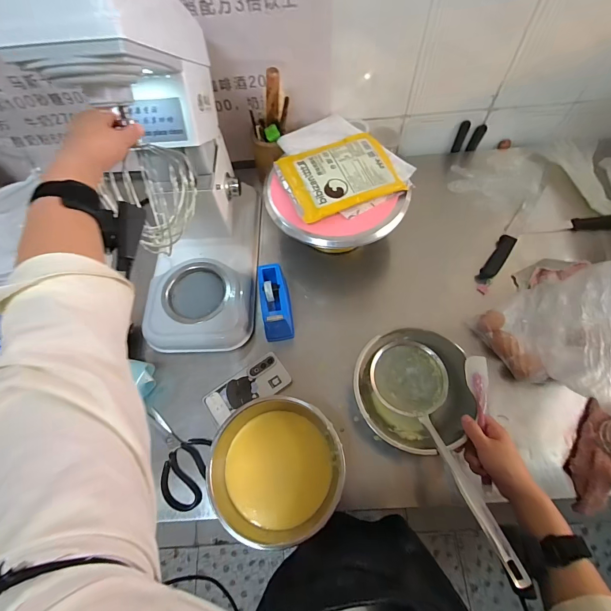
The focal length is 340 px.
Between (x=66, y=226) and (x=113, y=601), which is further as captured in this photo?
(x=66, y=226)

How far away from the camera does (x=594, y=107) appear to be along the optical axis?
2.607 ft

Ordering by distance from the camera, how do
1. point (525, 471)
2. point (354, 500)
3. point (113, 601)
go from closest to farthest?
point (113, 601), point (525, 471), point (354, 500)

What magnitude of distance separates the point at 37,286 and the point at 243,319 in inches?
17.27

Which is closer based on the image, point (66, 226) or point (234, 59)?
point (66, 226)

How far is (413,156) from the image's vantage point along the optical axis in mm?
906

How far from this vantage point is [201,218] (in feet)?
2.403

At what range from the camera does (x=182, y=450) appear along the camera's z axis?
0.612 m

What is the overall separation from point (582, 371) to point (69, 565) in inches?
24.71

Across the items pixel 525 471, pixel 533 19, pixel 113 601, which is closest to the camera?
pixel 113 601

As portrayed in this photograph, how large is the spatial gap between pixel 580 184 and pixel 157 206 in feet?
3.100

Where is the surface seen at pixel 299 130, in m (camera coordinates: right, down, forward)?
(-0.013, -0.404, 0.786)

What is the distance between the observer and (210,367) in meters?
0.685

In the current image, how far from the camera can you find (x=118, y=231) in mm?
352

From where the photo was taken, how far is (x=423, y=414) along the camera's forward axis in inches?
22.63

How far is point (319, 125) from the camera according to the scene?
783 millimetres

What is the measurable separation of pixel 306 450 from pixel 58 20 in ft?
2.104

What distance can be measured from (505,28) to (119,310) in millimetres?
853

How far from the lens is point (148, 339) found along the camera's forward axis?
2.171ft

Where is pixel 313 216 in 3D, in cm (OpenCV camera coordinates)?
(1.5, -17.0, 64.8)

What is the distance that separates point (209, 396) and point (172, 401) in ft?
0.264

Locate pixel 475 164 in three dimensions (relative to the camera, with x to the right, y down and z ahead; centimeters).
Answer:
(44.6, -37.1, 89.5)

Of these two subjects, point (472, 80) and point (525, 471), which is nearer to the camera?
point (525, 471)
